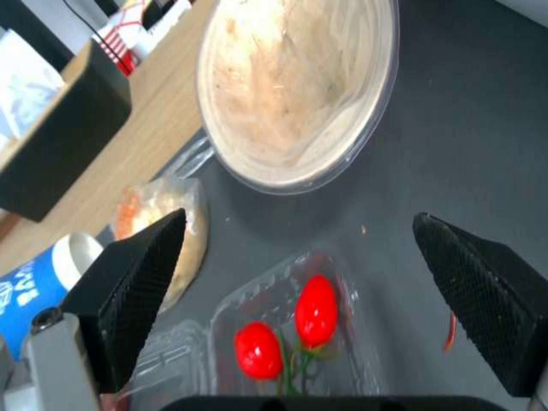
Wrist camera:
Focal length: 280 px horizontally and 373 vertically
1. Could you estimate how far the spot at <148, 197> is from the camera (cm)? Digits only.
23.6
2. is the spot at <1, 140> nearer to camera compared to the spot at <412, 275>
nope
3. In this picture, how far from the camera is the spot at <52, 131> (cm)? Digits only.
40.4
4. Estimate how far from the lens the spot at <60, 41> is. Use cm. Digits only.
57.2
5. Quick one: depth of the spot at <73, 302> (cm)? Digits only.
7.2
